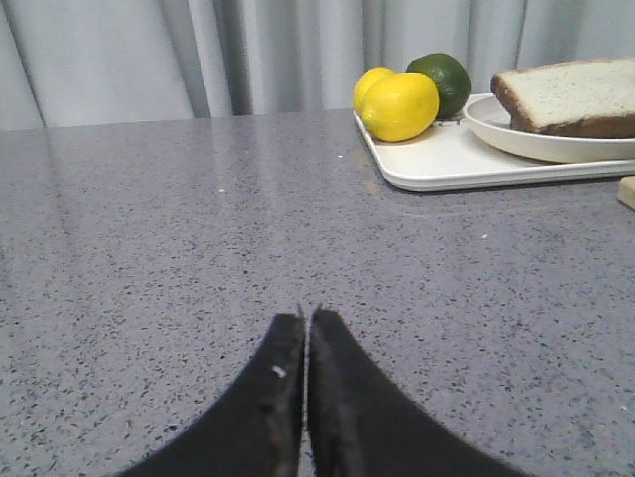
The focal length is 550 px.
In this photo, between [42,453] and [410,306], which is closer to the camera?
[42,453]

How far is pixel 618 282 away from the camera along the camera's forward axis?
0.29 meters

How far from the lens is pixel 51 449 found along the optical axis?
21.0 cm

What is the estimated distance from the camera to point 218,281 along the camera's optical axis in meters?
0.32

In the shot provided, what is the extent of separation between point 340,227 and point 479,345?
146mm

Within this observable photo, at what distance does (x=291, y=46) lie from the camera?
0.70 metres

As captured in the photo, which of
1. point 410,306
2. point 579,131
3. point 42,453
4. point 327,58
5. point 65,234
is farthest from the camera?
point 327,58

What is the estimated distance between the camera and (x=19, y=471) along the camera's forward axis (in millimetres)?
201

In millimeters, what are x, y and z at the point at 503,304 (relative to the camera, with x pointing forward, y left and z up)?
(277, -92, -33)

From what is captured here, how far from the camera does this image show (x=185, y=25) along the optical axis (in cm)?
66.7

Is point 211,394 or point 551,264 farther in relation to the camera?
point 551,264

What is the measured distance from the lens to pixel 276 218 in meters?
0.40

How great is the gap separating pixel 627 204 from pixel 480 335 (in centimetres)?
18.7

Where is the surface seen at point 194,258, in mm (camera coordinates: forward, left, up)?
(344, 77, -13)

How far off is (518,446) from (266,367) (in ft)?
0.46

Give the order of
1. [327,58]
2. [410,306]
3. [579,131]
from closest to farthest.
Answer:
[410,306], [579,131], [327,58]

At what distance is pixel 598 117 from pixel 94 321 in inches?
15.09

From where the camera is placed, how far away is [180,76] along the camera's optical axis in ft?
2.23

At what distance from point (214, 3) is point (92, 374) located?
0.53 metres

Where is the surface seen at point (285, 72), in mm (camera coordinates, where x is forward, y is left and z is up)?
(707, 41, 215)

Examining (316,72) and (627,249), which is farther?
(316,72)

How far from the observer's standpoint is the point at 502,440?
0.661 feet

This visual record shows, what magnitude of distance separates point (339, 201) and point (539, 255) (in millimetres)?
150
